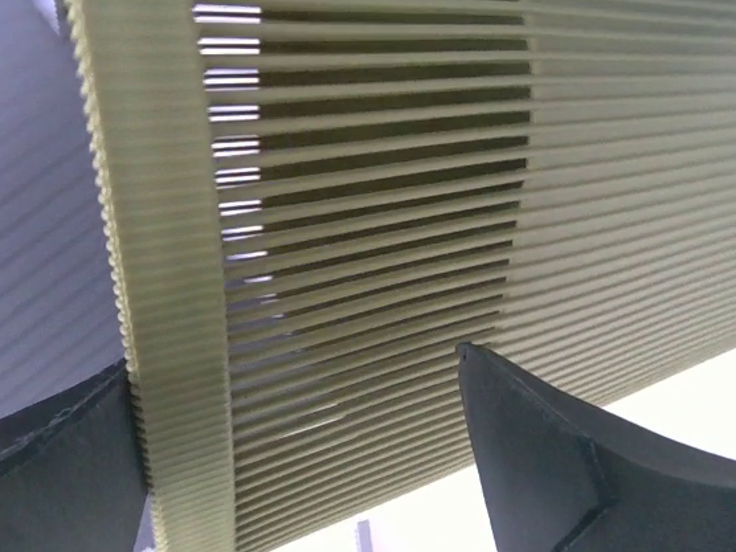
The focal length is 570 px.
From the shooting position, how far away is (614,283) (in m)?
0.198

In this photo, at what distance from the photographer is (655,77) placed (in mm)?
173

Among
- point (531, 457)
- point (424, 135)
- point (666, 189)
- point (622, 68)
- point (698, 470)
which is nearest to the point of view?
point (698, 470)

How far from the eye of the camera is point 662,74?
174 mm

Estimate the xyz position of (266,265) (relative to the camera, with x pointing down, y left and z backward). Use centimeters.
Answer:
(-0.3, 2.2, -12.4)

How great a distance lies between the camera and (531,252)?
170 millimetres

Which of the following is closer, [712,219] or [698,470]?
[698,470]

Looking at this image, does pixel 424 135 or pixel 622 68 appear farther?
pixel 622 68

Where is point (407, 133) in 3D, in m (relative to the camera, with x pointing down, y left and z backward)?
(-0.033, -0.009, -0.133)

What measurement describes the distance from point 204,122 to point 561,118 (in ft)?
0.330

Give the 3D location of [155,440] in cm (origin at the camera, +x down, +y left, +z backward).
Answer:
(3.5, 4.6, -11.9)

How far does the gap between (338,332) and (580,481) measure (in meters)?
0.071

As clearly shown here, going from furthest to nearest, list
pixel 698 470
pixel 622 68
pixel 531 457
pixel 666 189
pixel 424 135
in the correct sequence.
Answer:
pixel 666 189, pixel 622 68, pixel 424 135, pixel 531 457, pixel 698 470

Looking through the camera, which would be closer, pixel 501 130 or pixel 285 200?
pixel 285 200

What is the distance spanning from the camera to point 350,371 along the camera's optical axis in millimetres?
149

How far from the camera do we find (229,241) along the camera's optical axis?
117mm

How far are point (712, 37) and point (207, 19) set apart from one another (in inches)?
6.21

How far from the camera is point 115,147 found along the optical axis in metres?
0.095

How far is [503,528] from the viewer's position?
4.70 inches

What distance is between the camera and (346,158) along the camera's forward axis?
12.6cm

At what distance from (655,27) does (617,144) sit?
1.28 inches

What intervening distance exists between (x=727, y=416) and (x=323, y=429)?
10.44 inches

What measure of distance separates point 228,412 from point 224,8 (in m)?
0.084
